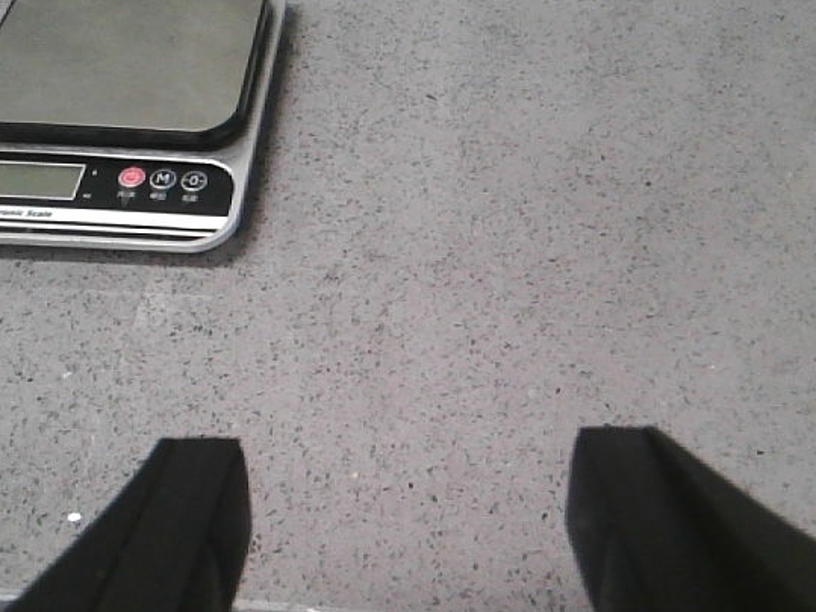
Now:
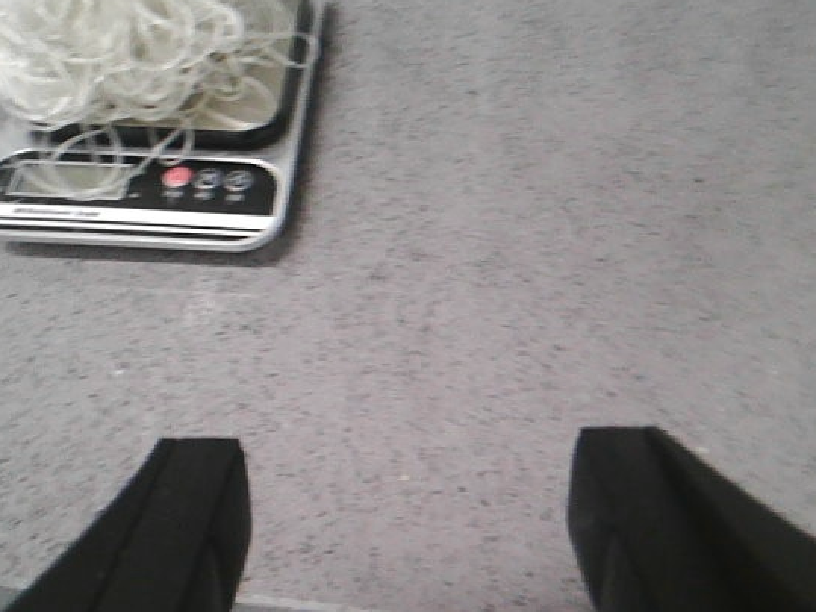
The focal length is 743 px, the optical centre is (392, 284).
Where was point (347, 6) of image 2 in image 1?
[309, 9]
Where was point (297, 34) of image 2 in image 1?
[257, 35]
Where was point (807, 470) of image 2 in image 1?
[748, 465]
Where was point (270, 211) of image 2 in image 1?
[225, 211]
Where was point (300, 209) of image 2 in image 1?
[256, 210]
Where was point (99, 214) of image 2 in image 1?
[50, 214]
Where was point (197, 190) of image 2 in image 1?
[151, 190]
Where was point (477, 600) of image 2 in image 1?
[424, 594]
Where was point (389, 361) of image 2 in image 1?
[342, 360]
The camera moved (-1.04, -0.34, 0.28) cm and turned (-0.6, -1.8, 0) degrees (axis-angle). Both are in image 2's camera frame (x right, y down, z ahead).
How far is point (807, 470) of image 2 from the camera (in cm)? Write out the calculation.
Same point in image 1: (748, 465)
Lens distortion: small
Corrected for the turn = (748, 465) rotated by (0.6, 1.8, 0) degrees = (776, 460)
Disparity in x = 776 - 807 = -31 px
Pixels from centre = 776 - 392 = 384 px
Depth = (focal length * move right - pixels from centre * move ahead) / disparity = (743 * (-1.04) - 384 * 0.28) / (-31) = (-772.72 - 107.52) / (-31) = -880.24 / (-31) = 28.4 cm
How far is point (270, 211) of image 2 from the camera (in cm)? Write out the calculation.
Same point in image 1: (225, 211)
Lens distortion: small
Corrected for the turn = (225, 211) rotated by (0.6, 1.8, 0) degrees = (249, 204)
Disparity in x = 249 - 270 = -21 px
Pixels from centre = 249 - 392 = -143 px
Depth = (focal length * move right - pixels from centre * move ahead) / disparity = (743 * (-1.04) - (-143) * 0.28) / (-21) = (-772.72 - (-40.04)) / (-21) = -732.68 / (-21) = 34.9 cm
